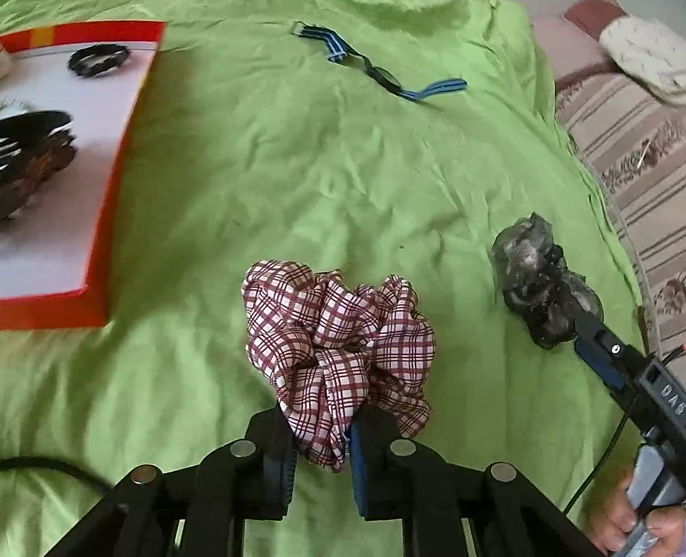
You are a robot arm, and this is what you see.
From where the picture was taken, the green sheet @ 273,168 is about 19 centimeters away.
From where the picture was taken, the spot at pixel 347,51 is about 31 centimeters away.
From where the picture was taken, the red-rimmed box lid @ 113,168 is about 11 centimeters away.
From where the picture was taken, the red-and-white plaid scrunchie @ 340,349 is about 11 centimeters away.
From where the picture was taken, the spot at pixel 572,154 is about 52 centimeters away.
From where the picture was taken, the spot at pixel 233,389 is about 11 centimeters away.
